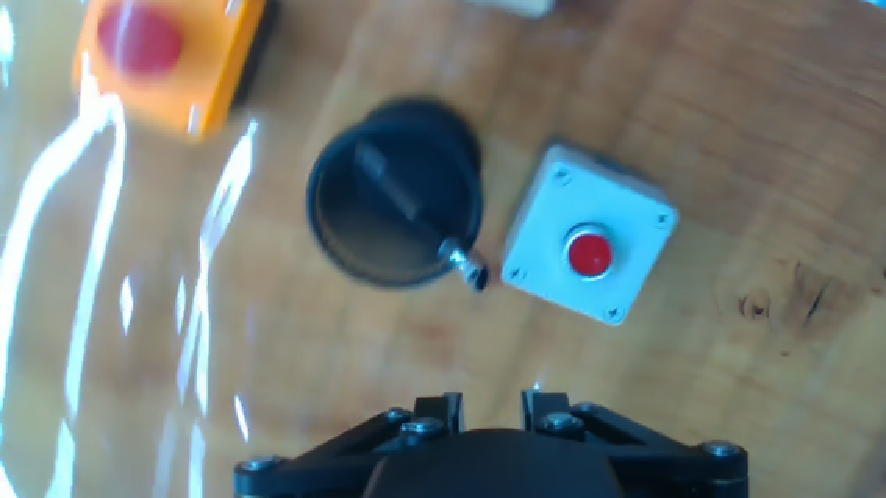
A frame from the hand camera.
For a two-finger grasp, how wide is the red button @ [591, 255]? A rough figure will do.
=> Best guess: 2 cm.
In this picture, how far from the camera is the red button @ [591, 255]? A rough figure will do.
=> I'd say 37 cm.
